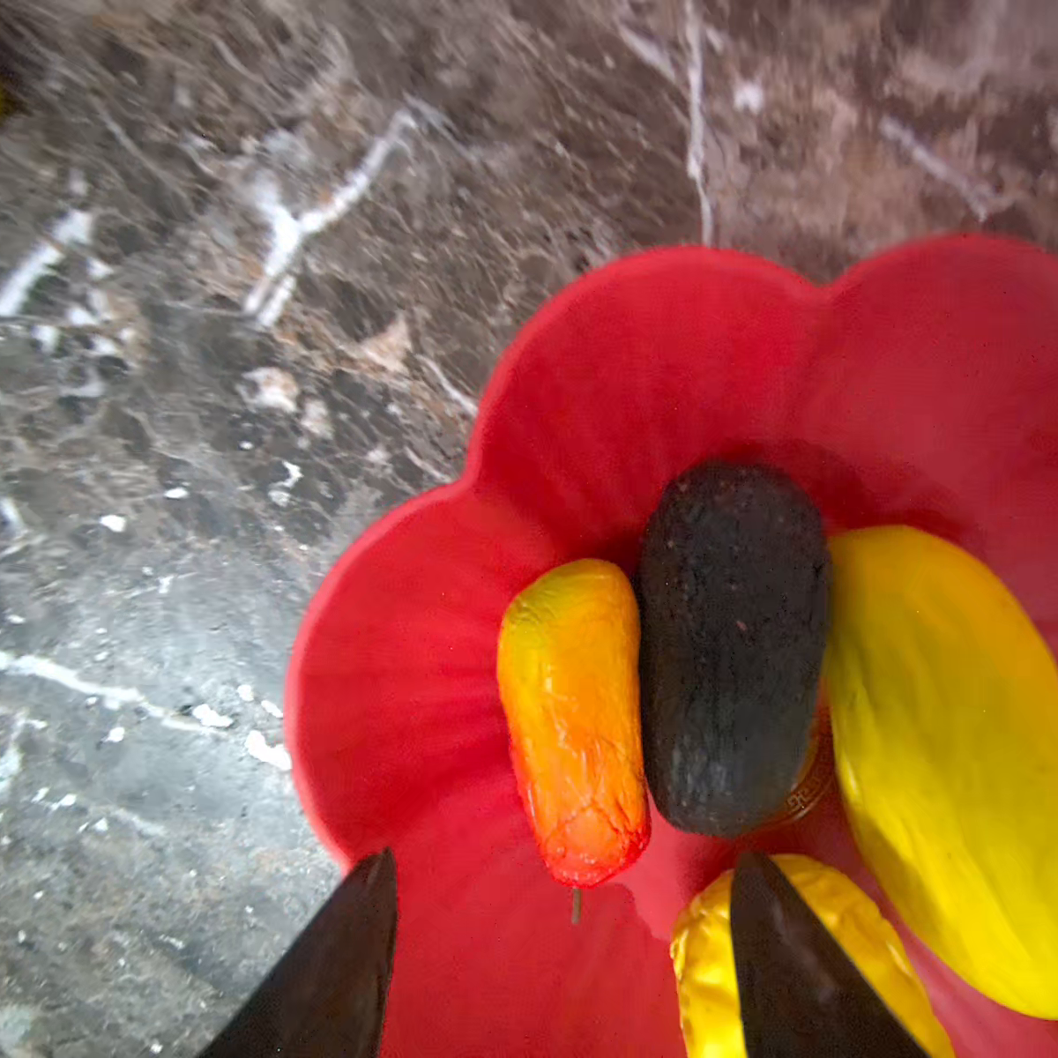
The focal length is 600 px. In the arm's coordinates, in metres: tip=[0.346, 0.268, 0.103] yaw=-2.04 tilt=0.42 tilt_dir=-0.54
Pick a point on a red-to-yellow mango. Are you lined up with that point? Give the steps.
Red-to-yellow mango: pixel (575, 715)
Going straight down, the gripper lands at: (546, 750)
Offset right in the image ≈ 0.007 m
Offset up in the image ≈ 0.008 m
Image right, in the arm's axes = (cos(yaw), sin(yaw)) = (cos(-2.04), sin(-2.04)) = (-0.452, -0.892)
Image up, in the arm's axes = (-sin(yaw), cos(yaw)) = (0.892, -0.452)
Move = offset right · image right + offset up · image up = 0.007 · (-0.452, -0.892) + 0.008 · (0.892, -0.452) = (0.004, -0.010) m
New position = tip + move = (0.346, 0.268) + (0.004, -0.010) = (0.350, 0.258) m
Length of the move = √(0.004² + (-0.010)²) = 0.011 m
Lined up (within 0.02 m)? 0.011 < 0.02, so yes
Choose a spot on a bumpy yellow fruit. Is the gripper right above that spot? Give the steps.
Bumpy yellow fruit: pixel (703, 971)
Going straight down, the gripper lands at: (546, 750)
Offset right in the image ≈ 0.038 m
Offset up in the image ≈ -0.050 m
Image right, in the arm's axes = (cos(yaw), sin(yaw)) = (cos(-2.04), sin(-2.04)) = (-0.452, -0.892)
Image up, in the arm's axes = (-sin(yaw), cos(yaw)) = (0.892, -0.452)
Move = offset right · image right + offset up · image up = 0.038 · (-0.452, -0.892) + (-0.050) · (0.892, -0.452) = (-0.062, -0.011) m
New position = tip + move = (0.346, 0.268) + (-0.062, -0.011) = (0.284, 0.257) m
Length of the move = √((-0.062)² + (-0.011)²) = 0.063 m
Lined up (within 0.02 m)? 0.063 ≥ 0.02, so no
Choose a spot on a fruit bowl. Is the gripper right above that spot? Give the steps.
Fruit bowl: pixel (956, 384)
Going straight down, the gripper lands at: (546, 750)
Offset right in the image ≈ 0.104 m
Offset up in the image ≈ 0.084 m
Image right, in the arm's axes = (cos(yaw), sin(yaw)) = (cos(-2.04), sin(-2.04)) = (-0.452, -0.892)
Image up, in the arm's axes = (-sin(yaw), cos(yaw)) = (0.892, -0.452)
Move = offset right · image right + offset up · image up = 0.104 · (-0.452, -0.892) + 0.084 · (0.892, -0.452) = (0.028, -0.131) m
New position = tip + move = (0.346, 0.268) + (0.028, -0.131) = (0.374, 0.137) m
Length of the move = √(0.028² + (-0.131)²) = 0.134 m
Lined up (within 0.02 m)? 0.134 ≥ 0.02, so no
